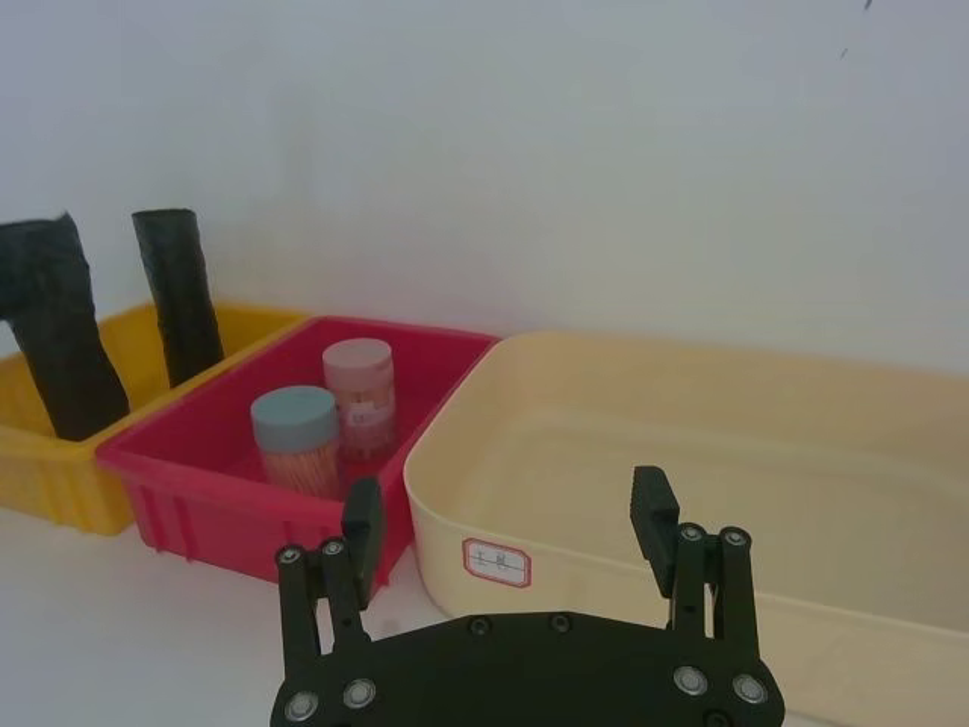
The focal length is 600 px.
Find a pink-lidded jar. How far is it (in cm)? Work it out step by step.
Pixel: (358, 364)
Edge pixels: (355, 340), (368, 459)
Apparent span = sqrt((368 - 355)^2 + (459 - 340)^2) = 120 px
Real span: about 8.6 cm
Depth = focal length * real span / apparent span = 600 * 8.6 / 120 = 43.0 cm
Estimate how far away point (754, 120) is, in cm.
39.0
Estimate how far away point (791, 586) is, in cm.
33.3
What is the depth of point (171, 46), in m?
0.507
